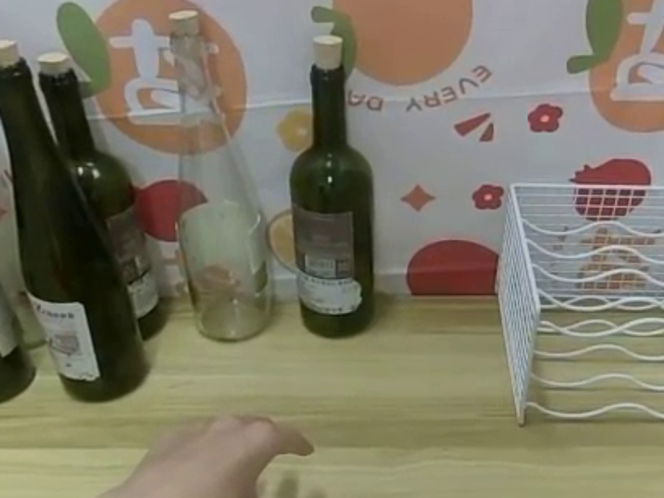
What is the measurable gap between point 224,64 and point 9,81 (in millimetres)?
169

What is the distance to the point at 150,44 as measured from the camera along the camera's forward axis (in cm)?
61.6

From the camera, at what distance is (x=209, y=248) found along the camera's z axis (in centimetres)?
72.1

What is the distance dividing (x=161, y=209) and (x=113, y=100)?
0.457ft

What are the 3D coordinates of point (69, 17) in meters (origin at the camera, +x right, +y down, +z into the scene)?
(-0.200, -0.196, 0.598)

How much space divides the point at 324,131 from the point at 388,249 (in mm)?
184

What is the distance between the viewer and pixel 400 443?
2.072 feet

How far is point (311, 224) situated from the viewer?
0.667 m

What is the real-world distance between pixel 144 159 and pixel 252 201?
102mm

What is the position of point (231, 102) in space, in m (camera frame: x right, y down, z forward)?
(-0.083, -0.136, 0.649)

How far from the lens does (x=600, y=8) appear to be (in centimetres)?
59.3

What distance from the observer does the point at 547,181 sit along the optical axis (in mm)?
710

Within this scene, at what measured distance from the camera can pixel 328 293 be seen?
0.707 m

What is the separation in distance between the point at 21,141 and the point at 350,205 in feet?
0.854

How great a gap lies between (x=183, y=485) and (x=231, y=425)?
2.51 inches

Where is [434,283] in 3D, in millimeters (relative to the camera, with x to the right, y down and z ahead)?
(108, 40, 795)

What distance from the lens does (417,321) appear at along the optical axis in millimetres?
766

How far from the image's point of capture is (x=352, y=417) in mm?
657
